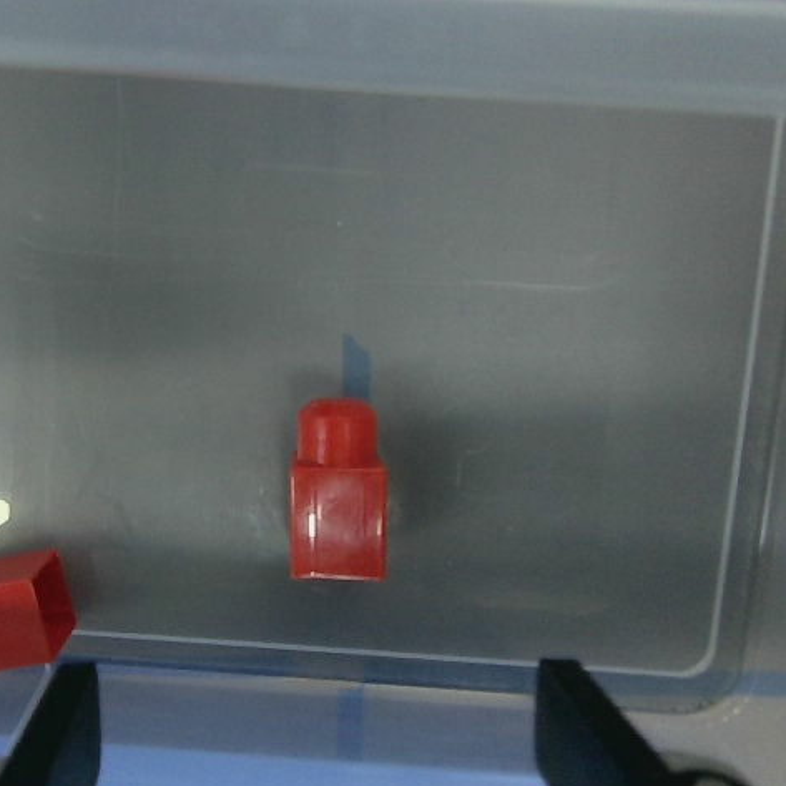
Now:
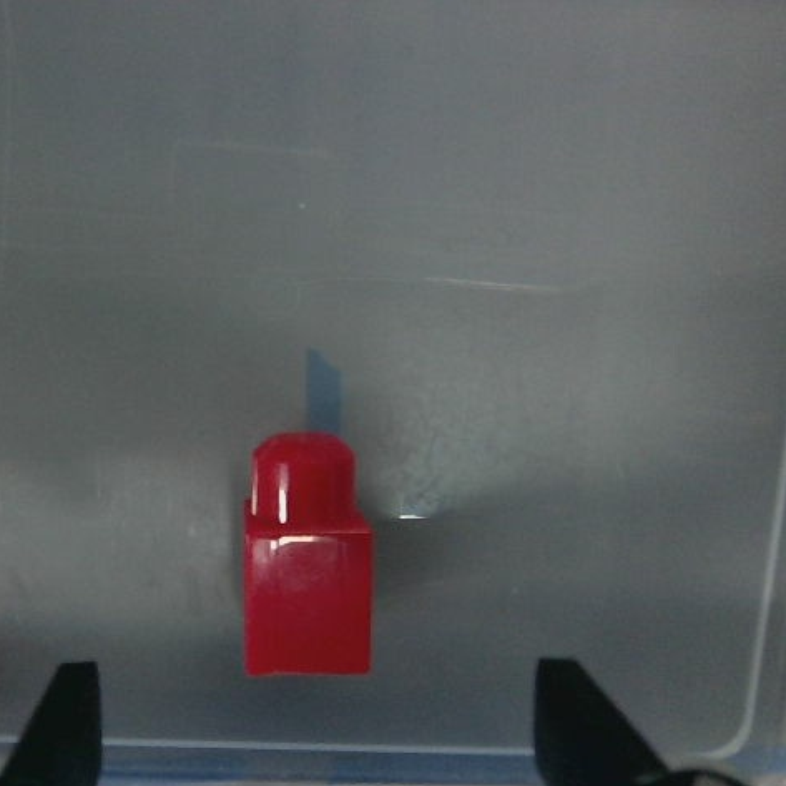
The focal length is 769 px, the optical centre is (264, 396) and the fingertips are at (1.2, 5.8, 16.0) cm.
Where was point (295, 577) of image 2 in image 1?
[328, 505]
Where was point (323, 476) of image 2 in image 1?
[351, 430]
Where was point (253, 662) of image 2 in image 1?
[296, 566]
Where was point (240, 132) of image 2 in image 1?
[293, 162]
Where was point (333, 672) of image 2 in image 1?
[357, 575]
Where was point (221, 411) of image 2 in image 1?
[276, 382]
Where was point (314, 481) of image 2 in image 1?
[345, 434]
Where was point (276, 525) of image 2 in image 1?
[315, 467]
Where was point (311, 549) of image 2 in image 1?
[341, 485]
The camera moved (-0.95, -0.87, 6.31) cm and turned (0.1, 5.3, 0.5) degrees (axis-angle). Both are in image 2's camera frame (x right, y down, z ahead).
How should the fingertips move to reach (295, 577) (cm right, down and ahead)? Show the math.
In image 1: (328, 505)
Lens distortion: small
With the camera's turn undone = (328, 505) rotated by (-0.1, -5.3, -0.5) degrees = (258, 506)
Parallax in y = 506 − 577 = -71 px
Pixels from centre = 506 − 396 = 110 px
Depth = (focal length × move down − pixels from centre × move ahead) ÷ parallax = (769 × (-0.87) − 110 × 6.31) ÷ (-71) = (-669.03 − 694.1) ÷ (-71) = -1363.13 ÷ (-71) = 19.2 cm
Right of the camera = (x − centre x) × depth ÷ focal length = (295 − 264) × 19.2 ÷ 769 = 0.8 cm
Down from the camera = (y − centre y) × depth ÷ focal length = (577 − 396) × 19.2 ÷ 769 = 4.5 cm
From the fingertips = (right, down, depth) − fingertips = (0.8, 4.5, 19.2) − (1.2, 5.8, 16.0) = (-0.4, -1.3, 3.2) cm
Between the fingers? no
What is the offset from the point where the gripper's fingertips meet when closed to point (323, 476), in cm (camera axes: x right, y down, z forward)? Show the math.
In image 1: (351, 430)
Lens distortion: small
With the camera's turn undone = (351, 430) rotated by (-0.1, -5.3, -0.5) degrees = (280, 431)
Parallax in y = 431 − 476 = -45 px
Pixels from centre = 431 − 396 = 35 px
Depth = (focal length × move down − pixels from centre × move ahead) ÷ parallax = (769 × (-0.87) − 35 × 6.31) ÷ (-45) = (-669.03 − 220.85) ÷ (-45) = -889.88 ÷ (-45) = 19.8 cm
Right of the camera = (x − centre x) × depth ÷ focal length = (323 − 264) × 19.8 ÷ 769 = 1.5 cm
Down from the camera = (y − centre y) × depth ÷ focal length = (476 − 396) × 19.8 ÷ 769 = 2.1 cm
From the fingertips = (right, down, depth) − fingertips = (1.5, 2.1, 19.8) − (1.2, 5.8, 16.0) = (0.3, -3.7, 3.8) cm
Between the fingers? no
